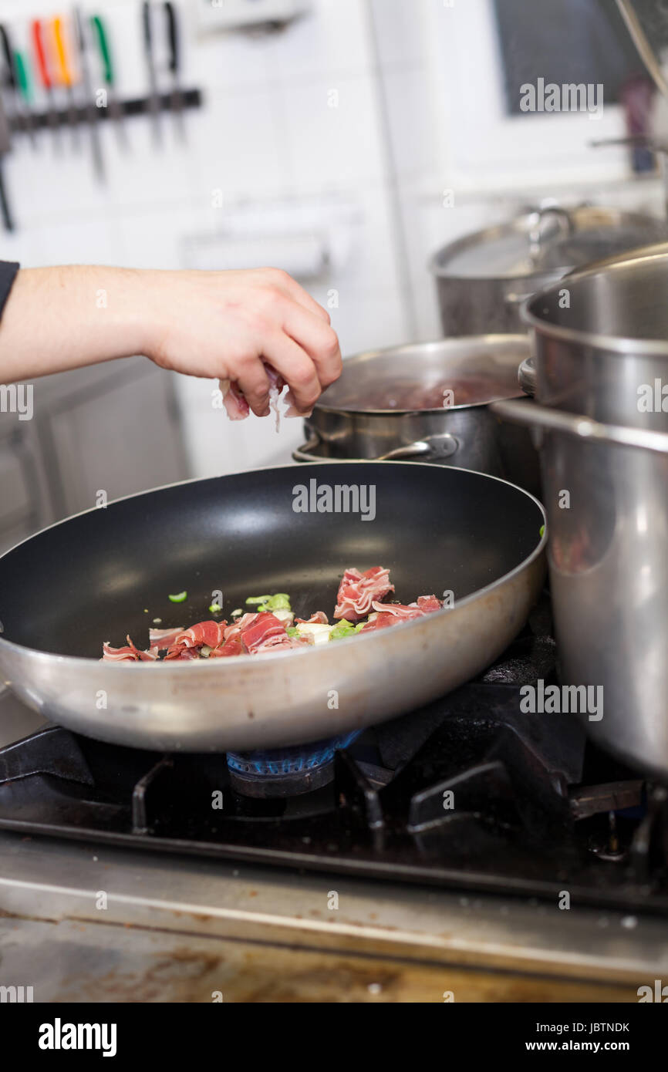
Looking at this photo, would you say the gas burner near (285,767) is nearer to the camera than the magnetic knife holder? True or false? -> True.
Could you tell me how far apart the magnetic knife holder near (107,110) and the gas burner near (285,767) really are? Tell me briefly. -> roughly 1.93 meters
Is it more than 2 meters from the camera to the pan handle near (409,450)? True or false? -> False.
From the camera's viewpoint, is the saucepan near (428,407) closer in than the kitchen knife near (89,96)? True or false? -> True.
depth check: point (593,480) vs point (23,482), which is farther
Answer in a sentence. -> The farther one is point (23,482).
